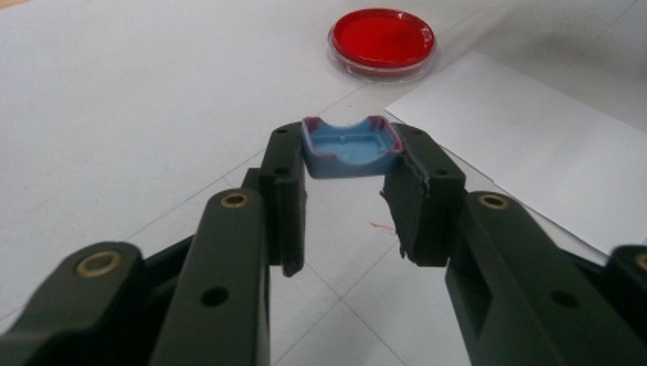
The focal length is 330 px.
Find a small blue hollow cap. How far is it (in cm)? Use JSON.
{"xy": [348, 151], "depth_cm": 11.1}
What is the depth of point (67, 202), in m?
0.173
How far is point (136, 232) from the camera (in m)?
0.163
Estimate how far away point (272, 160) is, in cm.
9.1
